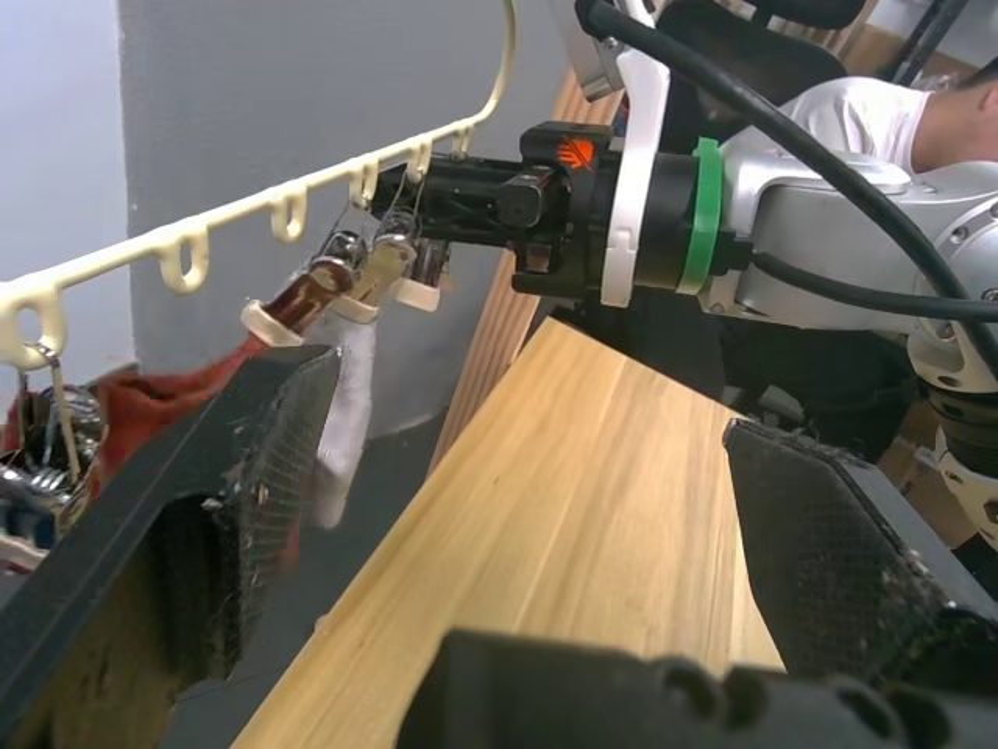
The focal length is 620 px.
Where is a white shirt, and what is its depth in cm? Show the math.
Location: (858, 116)
Edges: (790, 101), (914, 132)
Apparent size = sqrt((914 - 790)^2 + (132 - 101)^2) = 128 px
Real size: about 18.1 cm
Depth = focal length * real size / apparent size = 620 * 18.1 / 128 = 87.7 cm
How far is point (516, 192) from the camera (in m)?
0.20
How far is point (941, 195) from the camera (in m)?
0.20
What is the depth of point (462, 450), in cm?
53.0
